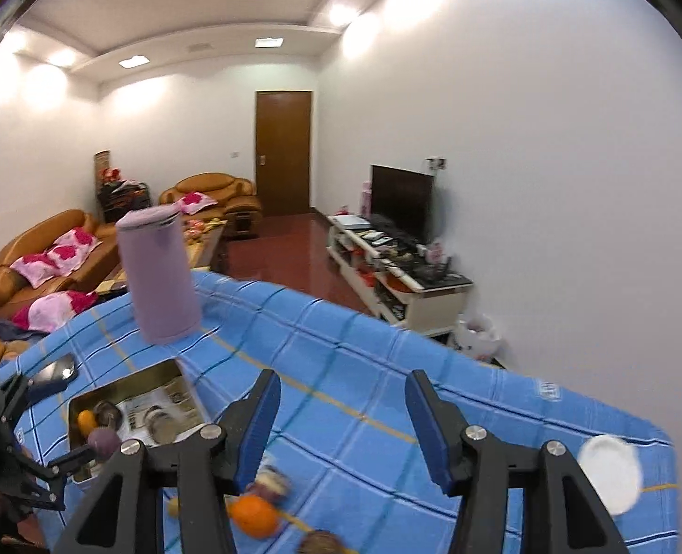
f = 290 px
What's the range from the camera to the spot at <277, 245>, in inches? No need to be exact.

Close to 126 inches.

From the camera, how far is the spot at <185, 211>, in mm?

The spot at <185, 211> sits about 3044 millimeters away.

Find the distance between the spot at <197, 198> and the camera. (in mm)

Somewhere near 3229 millimeters.

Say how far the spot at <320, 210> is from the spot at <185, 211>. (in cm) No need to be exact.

Roughly 195 centimeters in a straight line.

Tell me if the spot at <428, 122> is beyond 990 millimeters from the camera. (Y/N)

Y

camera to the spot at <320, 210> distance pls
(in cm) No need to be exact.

Approximately 419 centimeters.

